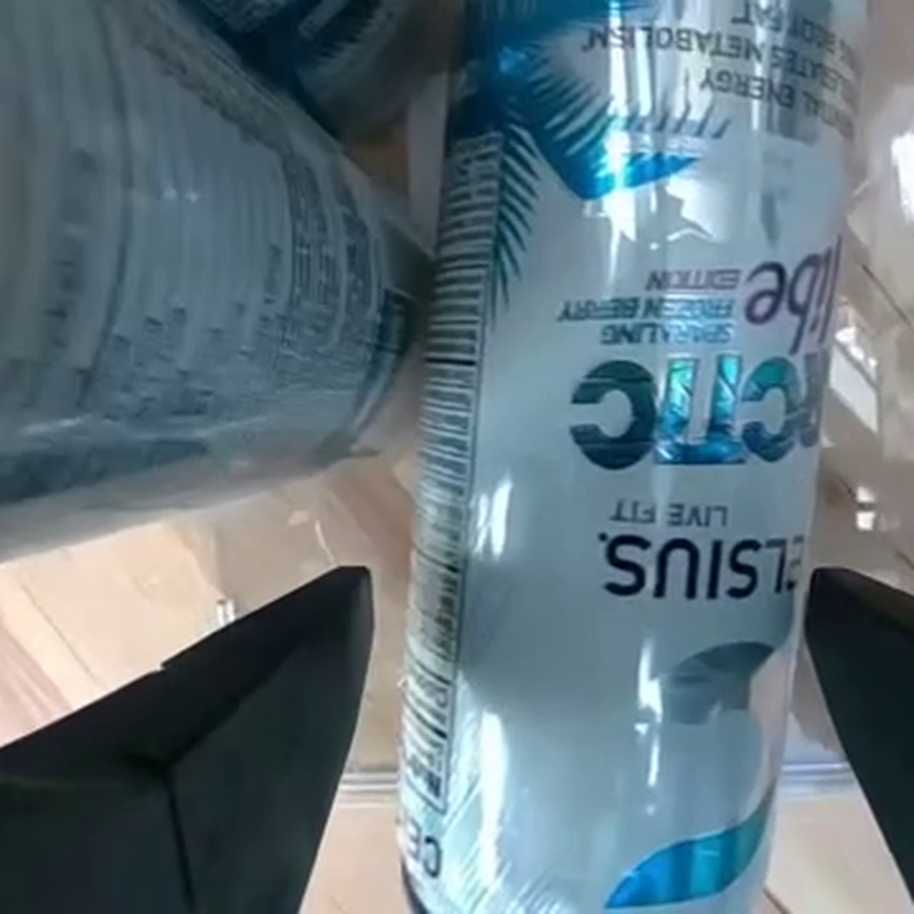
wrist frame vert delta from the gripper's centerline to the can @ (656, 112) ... 0.06 m up.
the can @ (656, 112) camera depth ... 0.08 m.
